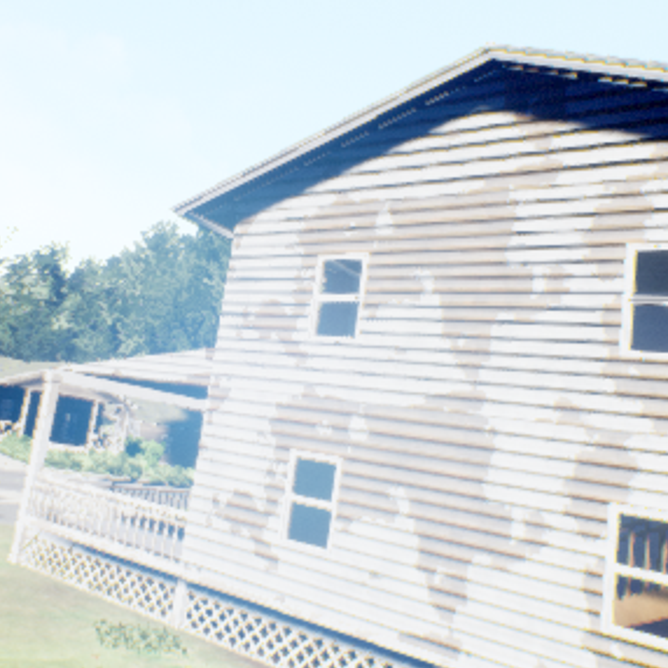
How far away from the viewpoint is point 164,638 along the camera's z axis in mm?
12703

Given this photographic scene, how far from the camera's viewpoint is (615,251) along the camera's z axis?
36.5ft

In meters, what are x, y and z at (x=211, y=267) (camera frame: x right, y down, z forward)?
(-9.29, -4.97, 54.34)

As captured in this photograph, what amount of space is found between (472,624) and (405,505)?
72.6 inches

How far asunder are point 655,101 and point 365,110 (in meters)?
4.35

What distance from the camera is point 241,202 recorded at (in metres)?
14.9

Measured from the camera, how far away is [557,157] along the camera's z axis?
11.8m

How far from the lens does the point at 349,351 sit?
1294 centimetres

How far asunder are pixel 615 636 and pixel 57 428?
51.1 meters

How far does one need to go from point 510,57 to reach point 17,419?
49807mm

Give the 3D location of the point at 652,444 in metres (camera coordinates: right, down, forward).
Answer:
(3.96, 1.39, 10.43)

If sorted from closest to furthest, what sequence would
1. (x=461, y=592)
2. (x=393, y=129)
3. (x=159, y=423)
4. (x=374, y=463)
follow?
(x=461, y=592) < (x=374, y=463) < (x=393, y=129) < (x=159, y=423)

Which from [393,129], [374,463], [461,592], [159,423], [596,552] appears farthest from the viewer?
[159,423]

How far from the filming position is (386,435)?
1229cm

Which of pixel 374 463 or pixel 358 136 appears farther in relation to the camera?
pixel 358 136

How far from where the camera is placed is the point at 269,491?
43.2 feet

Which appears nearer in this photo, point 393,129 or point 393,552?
point 393,552

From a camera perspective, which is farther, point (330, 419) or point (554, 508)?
point (330, 419)

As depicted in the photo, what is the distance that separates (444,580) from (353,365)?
3.58 meters

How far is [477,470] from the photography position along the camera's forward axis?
11.5 meters

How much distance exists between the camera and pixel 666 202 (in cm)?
1093

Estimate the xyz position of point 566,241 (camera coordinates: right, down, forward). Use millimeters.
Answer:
(3266, -1370, 11493)

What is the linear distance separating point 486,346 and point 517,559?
9.88ft
